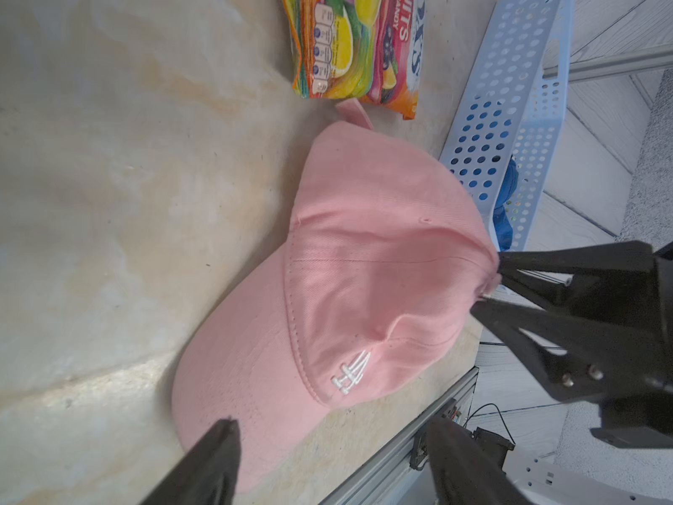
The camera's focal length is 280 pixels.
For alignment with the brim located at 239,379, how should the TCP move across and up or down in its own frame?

52 millimeters to the left / 44 millimeters down

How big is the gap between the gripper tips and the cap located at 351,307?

~91 millimeters

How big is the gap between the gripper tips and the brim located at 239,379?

~90 millimeters

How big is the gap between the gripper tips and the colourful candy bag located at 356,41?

~199 millimeters

